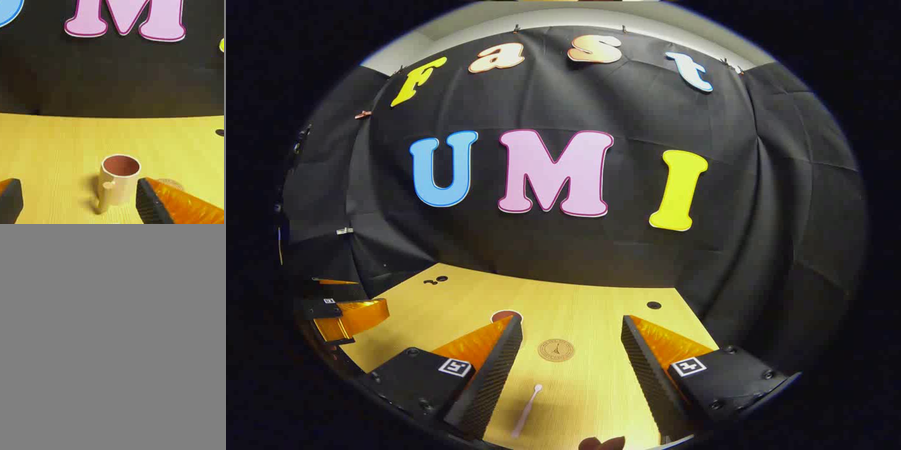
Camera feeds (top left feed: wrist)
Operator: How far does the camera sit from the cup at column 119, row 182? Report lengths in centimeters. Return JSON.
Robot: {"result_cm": 41.0}
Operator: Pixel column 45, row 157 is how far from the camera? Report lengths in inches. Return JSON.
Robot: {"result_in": 22.6}
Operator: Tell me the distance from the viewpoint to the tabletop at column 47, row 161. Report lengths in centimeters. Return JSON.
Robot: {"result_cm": 55.9}
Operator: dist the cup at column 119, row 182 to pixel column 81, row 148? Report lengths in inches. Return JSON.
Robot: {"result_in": 9.8}
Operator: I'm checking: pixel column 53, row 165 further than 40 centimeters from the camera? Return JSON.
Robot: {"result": true}
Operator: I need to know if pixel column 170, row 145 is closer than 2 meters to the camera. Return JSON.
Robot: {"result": true}
